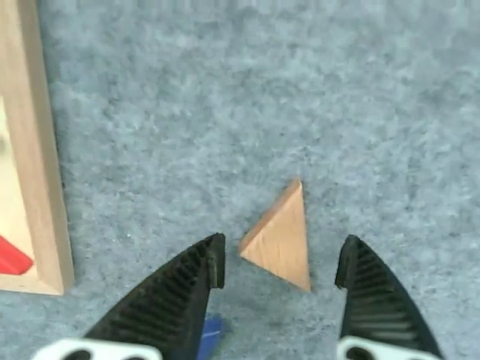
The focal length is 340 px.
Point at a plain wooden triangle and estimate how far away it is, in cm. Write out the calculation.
Location: (280, 238)
Opposite edges: (241, 239), (306, 234)
Size in the image = sqrt((306 - 241)**2 + (239 - 234)**2) = 65 px
Real size ~ 2.5 cm
Distance = focal length * real size / size in the image = 340 * 2.5 / 65 = 13.1 cm
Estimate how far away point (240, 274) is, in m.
0.139
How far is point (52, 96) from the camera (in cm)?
11.0
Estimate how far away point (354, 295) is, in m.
0.091
